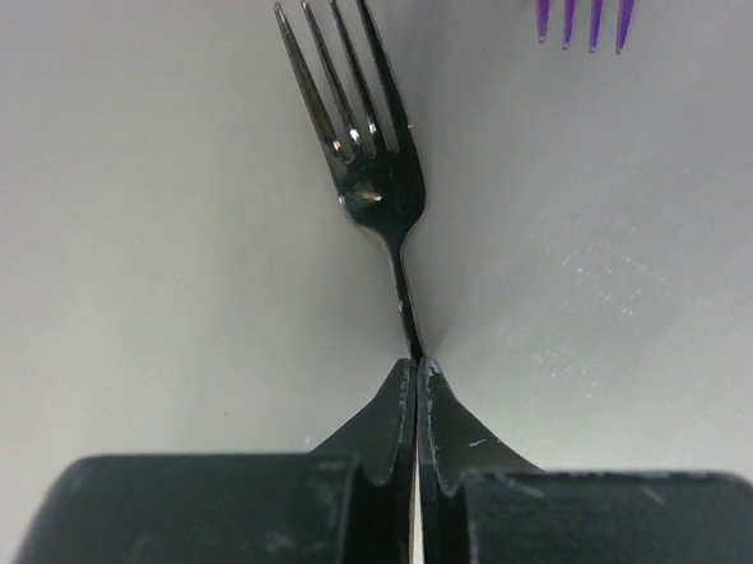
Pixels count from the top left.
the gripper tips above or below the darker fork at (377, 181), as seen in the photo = below
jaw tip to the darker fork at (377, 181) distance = 0.056 m
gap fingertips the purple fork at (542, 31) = 0.094 m
